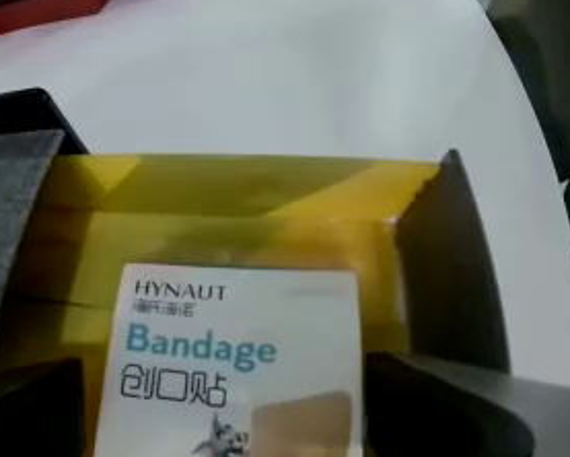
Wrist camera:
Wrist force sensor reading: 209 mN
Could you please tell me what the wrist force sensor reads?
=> 209 mN
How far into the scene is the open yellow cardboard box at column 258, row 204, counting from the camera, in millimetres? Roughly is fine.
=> 133 millimetres
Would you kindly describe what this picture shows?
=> A white HYNAUT bandage packet sits inside an open yellow box on a white surface, with dark gripper parts visible at the lower edges.
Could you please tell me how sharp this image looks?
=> Somewhat blurry and soft
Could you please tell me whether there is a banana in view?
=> No, there is no banana in view.
